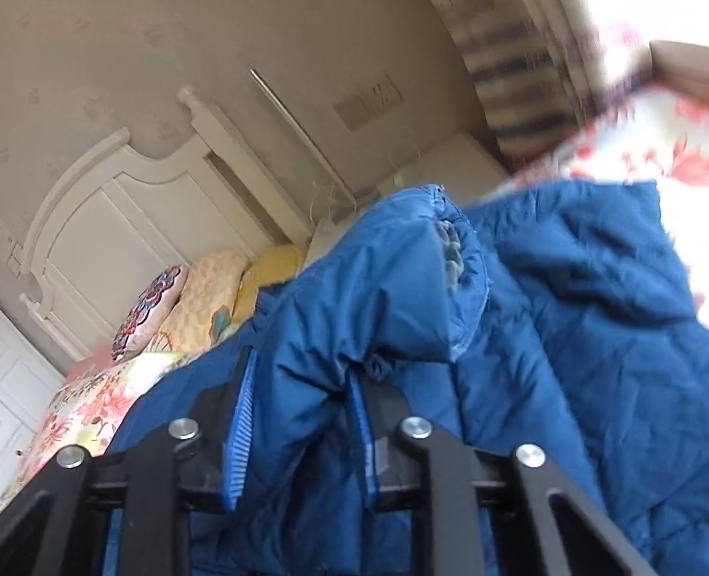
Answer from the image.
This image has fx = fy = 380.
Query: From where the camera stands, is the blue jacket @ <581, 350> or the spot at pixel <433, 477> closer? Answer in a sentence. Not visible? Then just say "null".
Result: The nearer to the camera, of the blue jacket @ <581, 350> and the spot at pixel <433, 477>, is the spot at pixel <433, 477>.
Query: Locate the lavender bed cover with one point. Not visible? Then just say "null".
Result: null
